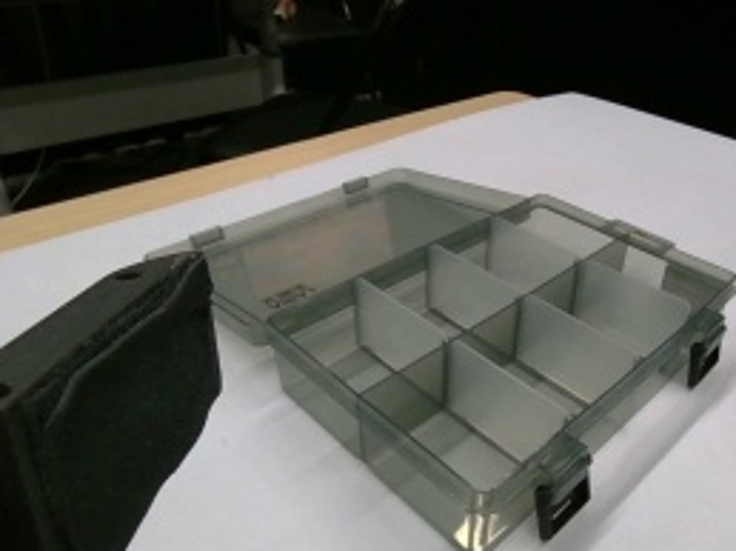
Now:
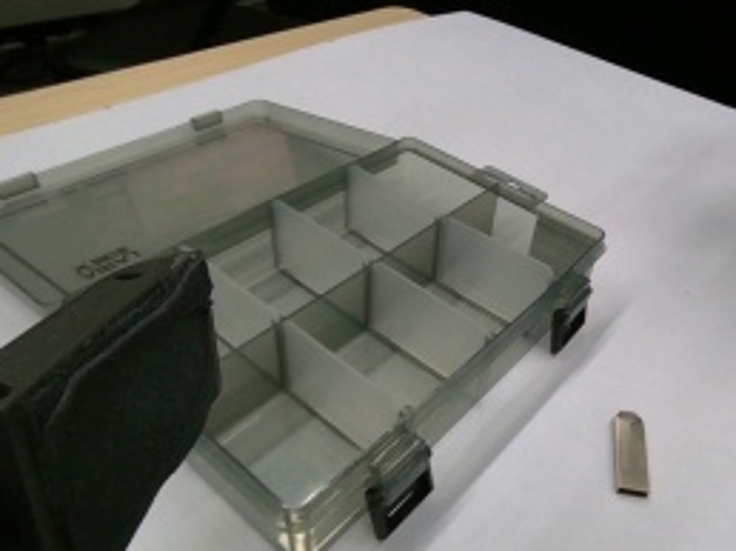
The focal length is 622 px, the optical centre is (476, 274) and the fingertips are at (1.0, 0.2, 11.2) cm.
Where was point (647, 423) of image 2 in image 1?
out of view
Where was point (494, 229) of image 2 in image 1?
[624, 276]
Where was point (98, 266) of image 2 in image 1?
[282, 299]
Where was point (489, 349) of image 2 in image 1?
[638, 371]
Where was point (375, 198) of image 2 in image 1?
[515, 246]
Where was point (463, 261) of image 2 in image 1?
[601, 301]
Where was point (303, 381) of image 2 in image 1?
[465, 399]
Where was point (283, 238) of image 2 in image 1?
[436, 279]
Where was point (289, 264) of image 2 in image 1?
[439, 303]
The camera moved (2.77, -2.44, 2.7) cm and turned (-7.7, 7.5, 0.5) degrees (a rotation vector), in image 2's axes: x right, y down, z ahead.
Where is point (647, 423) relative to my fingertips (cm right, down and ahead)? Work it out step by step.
In image 1: out of view, so can't triangulate
Depth by eye ≈ 26.9 cm
Right of the camera = (x − centre x) × depth / focal length = (647 − 476) × 26.9 / 622 = 7.4 cm
Down from the camera = (y − centre y) × depth / focal length = (423 − 274) × 26.9 / 622 = 6.4 cm
From the fingertips = (right, down, depth) − fingertips = (7.4, 6.4, 26.9) − (1.0, 0.2, 11.2) = (6.4, 6.2, 15.7) cm
If I closed now, would that point be between the fingertips? no
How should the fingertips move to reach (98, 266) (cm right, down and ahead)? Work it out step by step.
In image 1: (282, 299)
Lens distortion: small
With the camera's turn undone = (282, 299) rotated by (7.7, -7.5, -0.5) degrees = (187, 216)
Parallax in x = 187 − 98 = 89 px
Pixels from centre = 187 − 476 = -289 px
Depth = (focal length × move right − pixels from centre × move ahead) / parallax = (622 × 2.77 − (-289) × 2.7) / 89 = (1722.94 − (-780.3)) / 89 = 2503.24 / 89 = 28.1 cm
Right of the camera ≈ -17.3 cm
Down from the camera ≈ -0.4 cm
From the fingertips = (right, down, depth) − fingertips = (-17.3, -0.4, 28.1) − (1.0, 0.2, 11.2) = (-18.3, -0.6, 16.9) cm
If I closed now, would that point be between the fingertips? no
